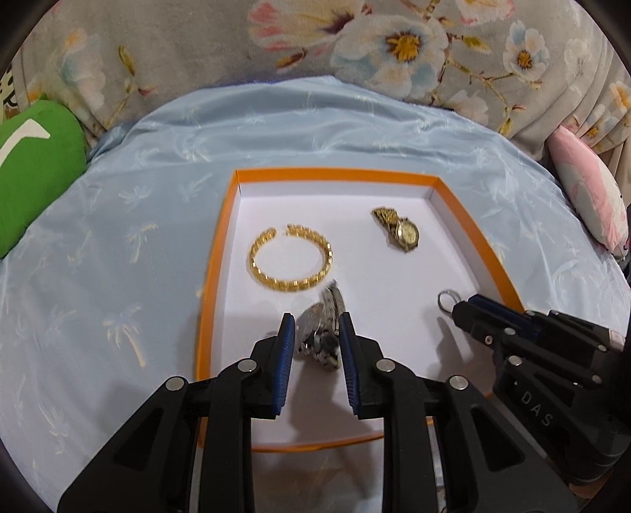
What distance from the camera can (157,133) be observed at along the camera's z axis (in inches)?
10.92

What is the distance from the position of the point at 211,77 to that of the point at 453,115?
47.9 centimetres

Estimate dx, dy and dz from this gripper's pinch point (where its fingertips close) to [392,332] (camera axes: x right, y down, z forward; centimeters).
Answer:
(4.9, 1.4, 1.4)

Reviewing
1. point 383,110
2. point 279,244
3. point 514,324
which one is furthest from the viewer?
point 383,110

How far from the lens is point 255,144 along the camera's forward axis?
292 mm

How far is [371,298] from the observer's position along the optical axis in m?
0.161

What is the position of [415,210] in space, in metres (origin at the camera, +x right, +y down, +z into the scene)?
(0.100, -0.045, 0.227)

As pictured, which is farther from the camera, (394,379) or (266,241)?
(266,241)

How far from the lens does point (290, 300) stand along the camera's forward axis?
6.10 inches

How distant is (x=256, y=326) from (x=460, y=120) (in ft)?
1.753

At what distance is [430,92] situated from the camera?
1.221 ft

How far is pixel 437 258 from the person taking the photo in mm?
189

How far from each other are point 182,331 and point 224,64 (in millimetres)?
399

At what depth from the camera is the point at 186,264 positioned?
0.551 feet

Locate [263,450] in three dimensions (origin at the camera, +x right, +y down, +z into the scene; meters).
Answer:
(-0.022, 0.081, 0.075)

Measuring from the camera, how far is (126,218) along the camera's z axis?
0.647 feet

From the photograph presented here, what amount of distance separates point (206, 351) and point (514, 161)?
600mm

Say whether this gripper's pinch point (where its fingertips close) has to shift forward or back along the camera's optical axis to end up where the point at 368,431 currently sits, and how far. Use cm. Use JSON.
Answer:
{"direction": "back", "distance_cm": 2.8}

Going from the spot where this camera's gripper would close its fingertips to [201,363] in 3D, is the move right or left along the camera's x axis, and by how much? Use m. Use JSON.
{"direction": "left", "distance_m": 0.053}

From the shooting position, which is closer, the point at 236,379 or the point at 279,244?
the point at 236,379

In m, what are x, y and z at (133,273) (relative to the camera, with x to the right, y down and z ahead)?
(-0.148, 0.014, 0.157)

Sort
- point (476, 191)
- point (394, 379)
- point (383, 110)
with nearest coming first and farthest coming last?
point (394, 379) → point (476, 191) → point (383, 110)

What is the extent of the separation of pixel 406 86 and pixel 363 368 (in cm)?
48.7

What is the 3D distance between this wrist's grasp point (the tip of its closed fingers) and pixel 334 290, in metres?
0.030

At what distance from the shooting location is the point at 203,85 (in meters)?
0.306

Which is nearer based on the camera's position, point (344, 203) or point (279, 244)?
point (279, 244)

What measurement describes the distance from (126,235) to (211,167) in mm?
132
